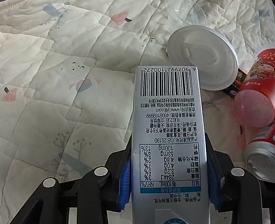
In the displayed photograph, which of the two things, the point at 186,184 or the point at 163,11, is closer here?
the point at 186,184

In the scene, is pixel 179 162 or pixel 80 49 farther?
pixel 80 49

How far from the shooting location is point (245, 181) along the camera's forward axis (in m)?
0.065

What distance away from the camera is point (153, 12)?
27.9 cm

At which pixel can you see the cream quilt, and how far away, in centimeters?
(52, 50), 23.3 centimeters

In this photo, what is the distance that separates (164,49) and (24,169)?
0.836 feet

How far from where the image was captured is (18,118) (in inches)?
7.51

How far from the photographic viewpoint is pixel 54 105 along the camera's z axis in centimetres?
20.5

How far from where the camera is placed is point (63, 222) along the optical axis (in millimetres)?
62

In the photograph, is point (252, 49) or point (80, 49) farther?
point (252, 49)

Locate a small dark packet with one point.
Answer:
(236, 86)

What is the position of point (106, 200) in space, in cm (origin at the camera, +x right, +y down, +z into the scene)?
(-1.5, 3.9, 7.0)

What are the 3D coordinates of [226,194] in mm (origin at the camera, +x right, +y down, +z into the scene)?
(36, 37, 64)

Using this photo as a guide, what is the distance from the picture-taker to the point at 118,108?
0.694 ft

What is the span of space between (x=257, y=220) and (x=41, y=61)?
28.1 cm

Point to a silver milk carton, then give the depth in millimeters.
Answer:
(169, 145), 94 millimeters

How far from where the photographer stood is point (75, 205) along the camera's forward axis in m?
0.072

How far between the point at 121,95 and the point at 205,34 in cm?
12.1

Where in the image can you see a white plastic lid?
(203, 62)

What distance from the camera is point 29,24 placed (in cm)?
18.9

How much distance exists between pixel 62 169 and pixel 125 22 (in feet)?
0.765
